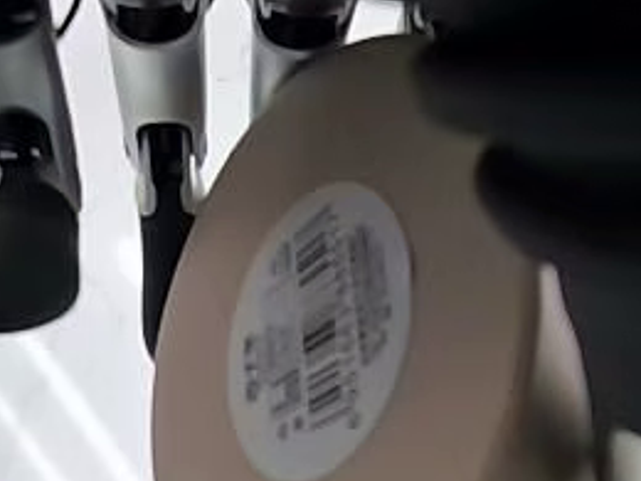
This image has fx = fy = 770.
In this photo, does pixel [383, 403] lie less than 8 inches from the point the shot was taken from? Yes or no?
yes

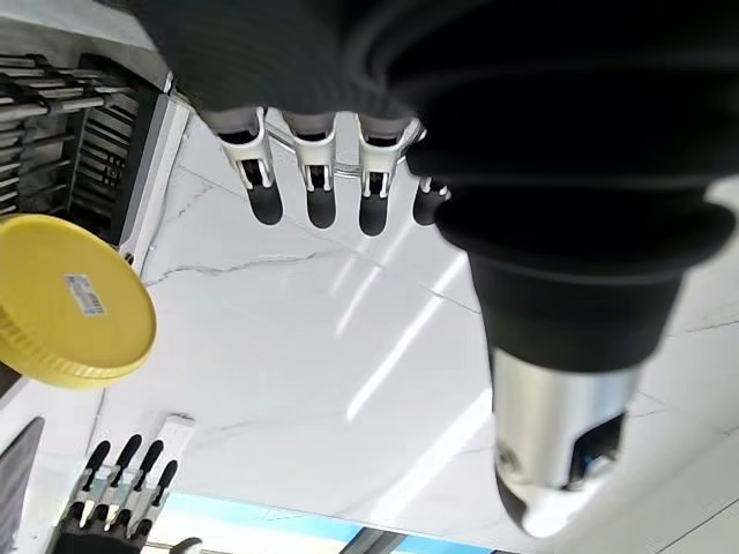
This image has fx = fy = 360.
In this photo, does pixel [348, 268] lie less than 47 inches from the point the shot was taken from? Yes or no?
yes

